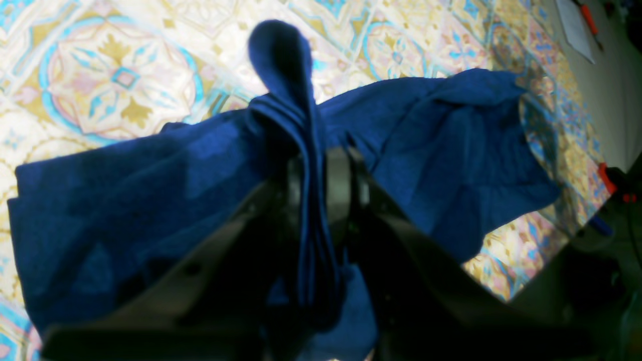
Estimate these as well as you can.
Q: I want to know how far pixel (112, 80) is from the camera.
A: Pixel (112, 80) is at a depth of 16.8 centimeters.
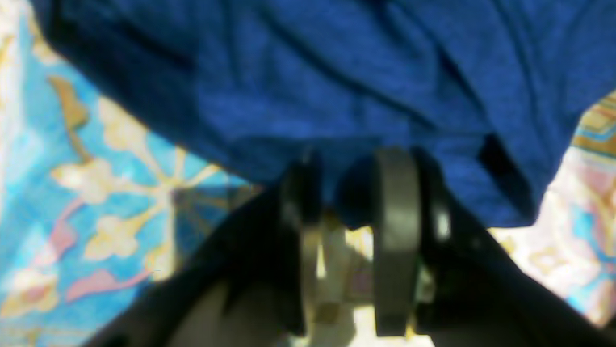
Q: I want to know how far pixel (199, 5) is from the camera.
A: Pixel (199, 5) is at a depth of 13.1 centimeters.
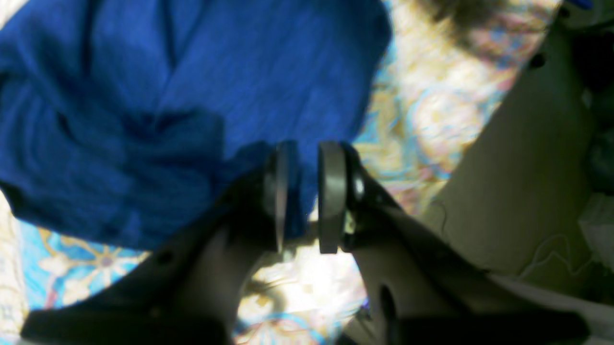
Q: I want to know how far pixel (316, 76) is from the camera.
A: Pixel (316, 76) is at a depth of 18.1 centimeters.
